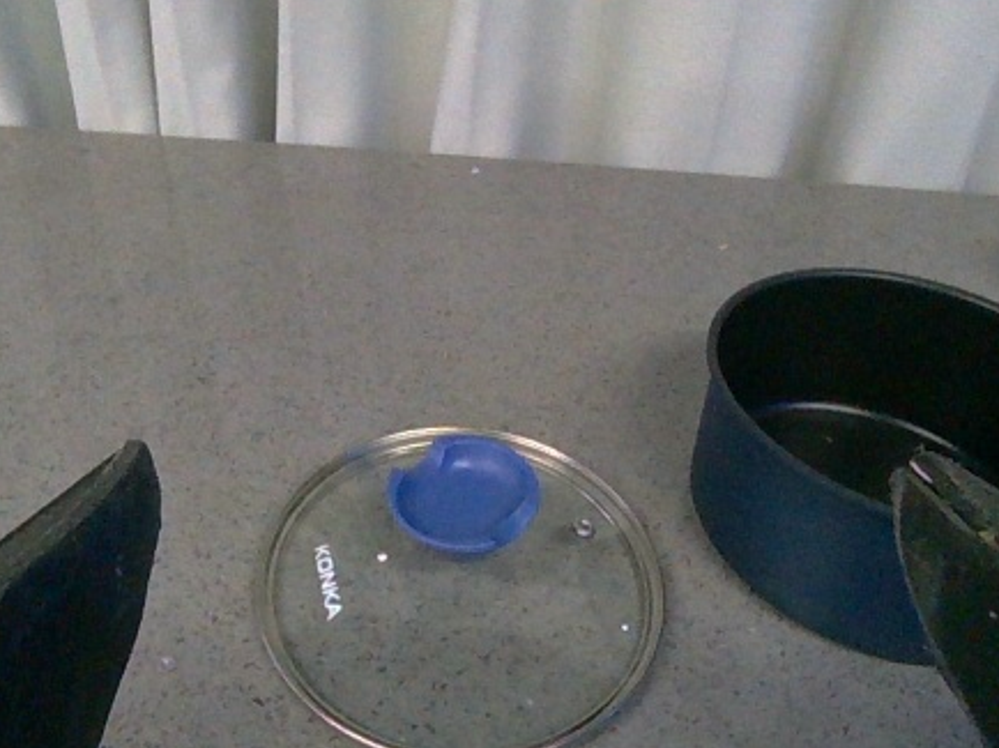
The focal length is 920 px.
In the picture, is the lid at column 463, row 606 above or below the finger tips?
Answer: below
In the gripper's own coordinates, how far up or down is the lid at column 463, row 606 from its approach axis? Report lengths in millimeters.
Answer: down: 231 mm
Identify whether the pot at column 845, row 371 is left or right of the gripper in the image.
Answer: right
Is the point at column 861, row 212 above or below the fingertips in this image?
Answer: above
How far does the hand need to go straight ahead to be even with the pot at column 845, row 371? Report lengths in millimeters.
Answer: 306 mm
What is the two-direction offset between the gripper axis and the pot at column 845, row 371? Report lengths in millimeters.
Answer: right: 203 mm; down: 202 mm
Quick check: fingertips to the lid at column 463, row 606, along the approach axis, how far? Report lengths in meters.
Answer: 0.18 m
